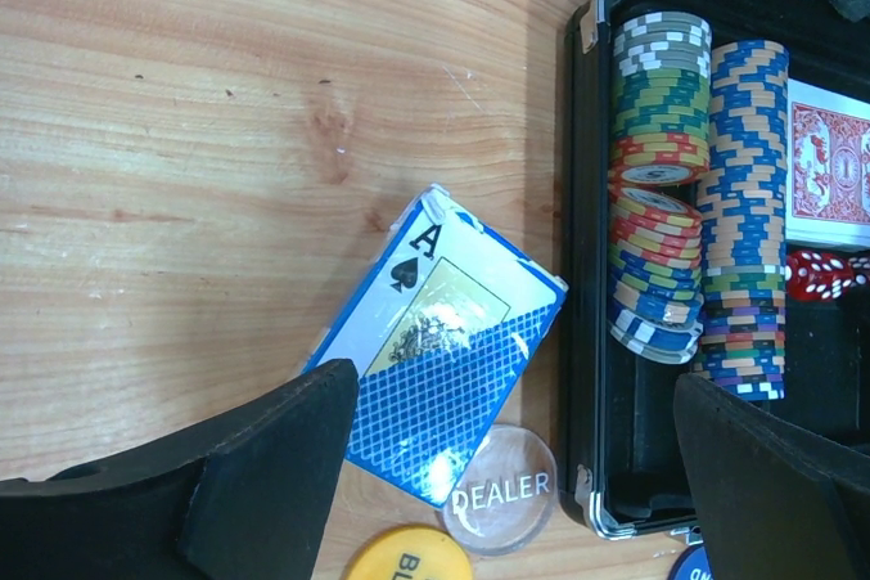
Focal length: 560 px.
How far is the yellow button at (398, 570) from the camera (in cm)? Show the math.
True size ≈ 4.5 cm
Endpoints: (348, 570), (470, 570)
Size in pixels = 470 - 348 = 122 px
Depth = focal length * true size / size in pixels = 560 * 4.5 / 122 = 20.7 cm
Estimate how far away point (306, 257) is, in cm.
18.9
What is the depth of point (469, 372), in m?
0.191
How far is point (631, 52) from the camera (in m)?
0.205
